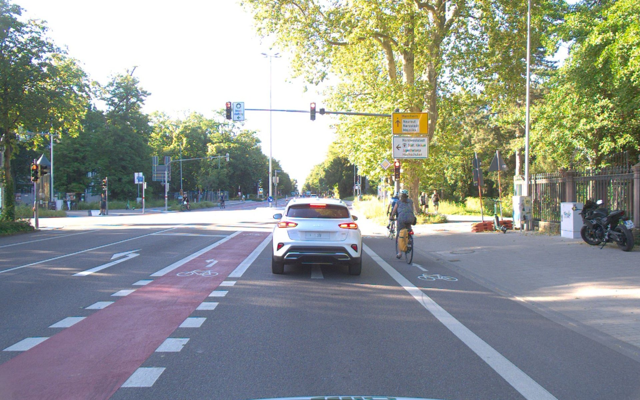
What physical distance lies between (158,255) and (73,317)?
7.10 m

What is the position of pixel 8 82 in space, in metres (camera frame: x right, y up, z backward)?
(-12.77, 4.38, -21.73)

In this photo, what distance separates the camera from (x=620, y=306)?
7719mm

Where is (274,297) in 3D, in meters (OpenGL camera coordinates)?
(-0.79, -1.49, -8.33)

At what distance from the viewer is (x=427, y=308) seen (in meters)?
7.66

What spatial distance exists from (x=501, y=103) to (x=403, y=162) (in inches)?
303

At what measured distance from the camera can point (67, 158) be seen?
62.9m

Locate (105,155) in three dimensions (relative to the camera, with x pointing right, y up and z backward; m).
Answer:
(-26.95, 4.79, -66.02)

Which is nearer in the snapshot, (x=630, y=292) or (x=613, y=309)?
(x=613, y=309)

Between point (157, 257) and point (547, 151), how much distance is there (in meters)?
14.9

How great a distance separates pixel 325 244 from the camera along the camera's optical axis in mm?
10203

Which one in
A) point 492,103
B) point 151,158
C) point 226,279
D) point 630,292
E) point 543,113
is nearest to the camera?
point 630,292

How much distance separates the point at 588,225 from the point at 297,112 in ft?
51.8

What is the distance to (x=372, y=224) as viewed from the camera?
97.1 ft

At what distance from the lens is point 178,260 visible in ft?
42.1

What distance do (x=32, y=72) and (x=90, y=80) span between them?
2.84m

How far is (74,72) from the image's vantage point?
24518mm

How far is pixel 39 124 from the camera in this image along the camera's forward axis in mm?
22356

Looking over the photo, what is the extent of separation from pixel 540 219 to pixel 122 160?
59926 mm

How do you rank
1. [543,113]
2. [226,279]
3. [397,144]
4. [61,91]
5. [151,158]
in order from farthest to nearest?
[151,158], [397,144], [61,91], [543,113], [226,279]

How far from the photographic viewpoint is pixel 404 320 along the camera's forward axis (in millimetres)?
6851

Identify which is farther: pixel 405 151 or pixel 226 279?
pixel 405 151

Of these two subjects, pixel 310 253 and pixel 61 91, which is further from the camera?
pixel 61 91
